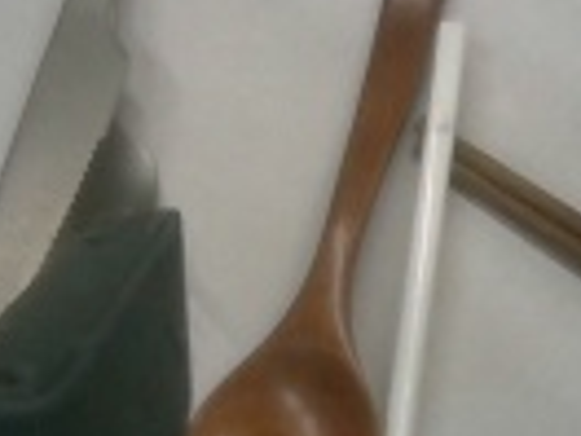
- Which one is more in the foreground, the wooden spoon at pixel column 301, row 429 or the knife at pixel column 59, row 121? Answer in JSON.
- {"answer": "wooden spoon"}
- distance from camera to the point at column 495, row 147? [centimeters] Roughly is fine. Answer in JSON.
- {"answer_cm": 23}
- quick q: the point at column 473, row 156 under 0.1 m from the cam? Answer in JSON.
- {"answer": false}
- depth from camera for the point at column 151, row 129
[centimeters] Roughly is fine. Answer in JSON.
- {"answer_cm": 24}
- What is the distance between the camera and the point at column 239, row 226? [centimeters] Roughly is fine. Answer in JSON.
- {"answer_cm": 22}
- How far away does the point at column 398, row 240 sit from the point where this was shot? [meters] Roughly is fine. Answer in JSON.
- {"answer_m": 0.22}
